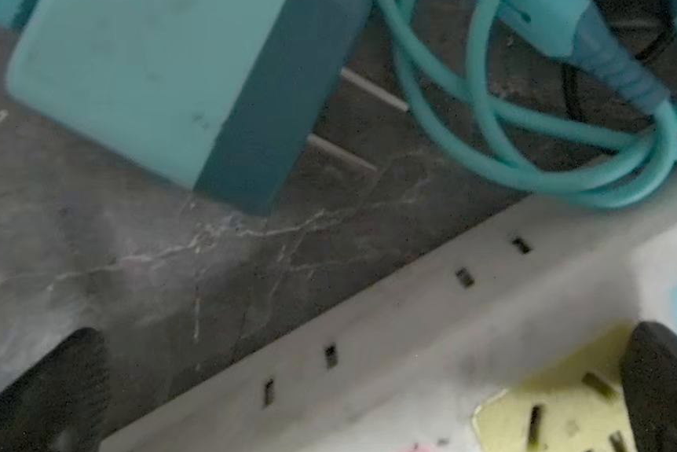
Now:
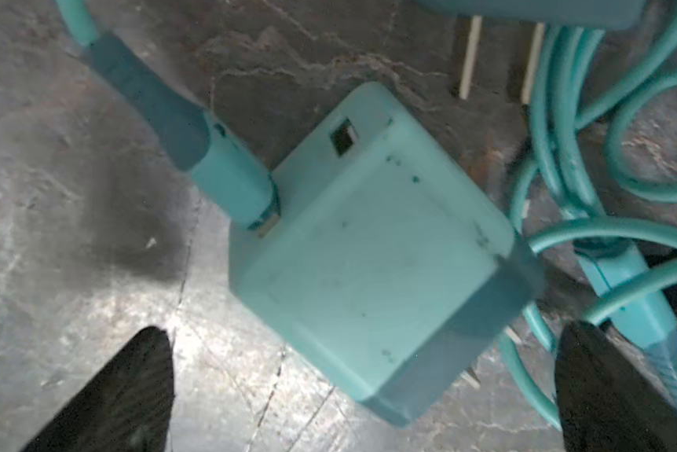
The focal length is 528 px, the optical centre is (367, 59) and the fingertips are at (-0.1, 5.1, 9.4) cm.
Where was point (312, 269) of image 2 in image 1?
[73, 37]
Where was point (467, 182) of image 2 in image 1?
out of view
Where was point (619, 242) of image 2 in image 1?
out of view
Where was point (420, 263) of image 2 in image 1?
[194, 2]
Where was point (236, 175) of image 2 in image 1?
out of view
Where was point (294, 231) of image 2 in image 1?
[42, 2]
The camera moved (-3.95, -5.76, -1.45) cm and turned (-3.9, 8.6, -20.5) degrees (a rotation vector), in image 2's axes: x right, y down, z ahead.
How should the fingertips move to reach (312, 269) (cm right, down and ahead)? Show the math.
Same point in image 1: (73, 37)
Lens distortion: small
Corrected for the turn = (73, 37) rotated by (3.9, -8.6, 20.5) degrees = (-7, -131)
Disparity in y = -131 − 269 = -400 px
Pixels from centre = -131 − 59 = -190 px
Depth = (focal length × move down − pixels from centre × move ahead) / disparity = (528 × (-5.76) − (-190) × (-1.45)) / (-400) = (-3041.28 − 275.5) / (-400) = -3316.78 / (-400) = 8.3 cm
Right of the camera ≈ -0.9 cm
Down from the camera ≈ 3.1 cm
From the fingertips = (right, down, depth) − fingertips = (-0.9, 3.1, 8.3) − (-0.1, 5.1, 9.4) = (-0.8, -2.0, -1.1) cm
Between the fingers? no
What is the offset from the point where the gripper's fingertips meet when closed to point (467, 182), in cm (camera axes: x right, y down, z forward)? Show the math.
Same point in image 1: out of view, so can't triangulate
Depth ≈ 9.3 cm
Right of the camera = (x − centre x) × depth / focal length = (467 − 367) × 9.3 / 528 = 1.8 cm
Down from the camera = (y − centre y) × depth / focal length = (182 − 59) × 9.3 / 528 = 2.2 cm
From the fingertips = (right, down, depth) − fingertips = (1.8, 2.2, 9.3) − (-0.1, 5.1, 9.4) = (1.9, -2.9, -0.1) cm
Between the fingers? no
